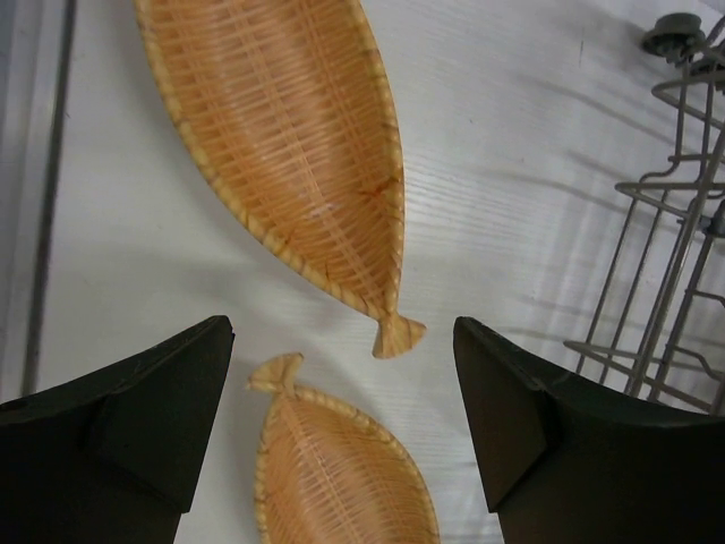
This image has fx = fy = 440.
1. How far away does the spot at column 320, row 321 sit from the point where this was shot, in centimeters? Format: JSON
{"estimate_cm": 27.6}
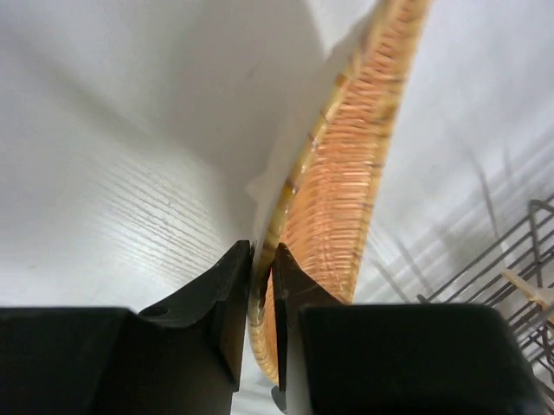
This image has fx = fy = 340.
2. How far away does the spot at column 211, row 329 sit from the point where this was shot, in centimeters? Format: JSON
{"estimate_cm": 6.2}
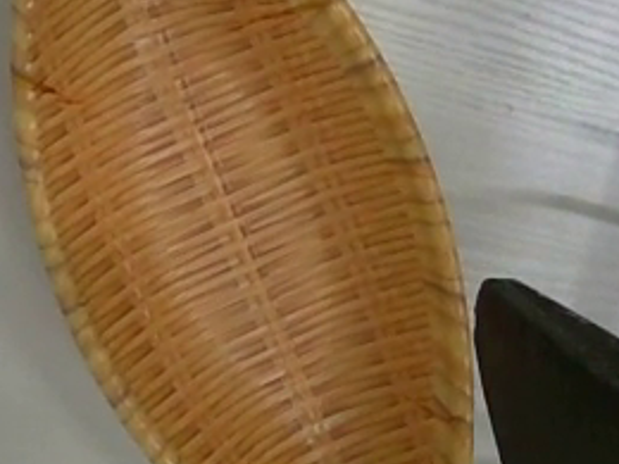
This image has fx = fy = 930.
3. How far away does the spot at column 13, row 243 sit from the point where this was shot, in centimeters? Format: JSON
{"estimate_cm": 26.8}
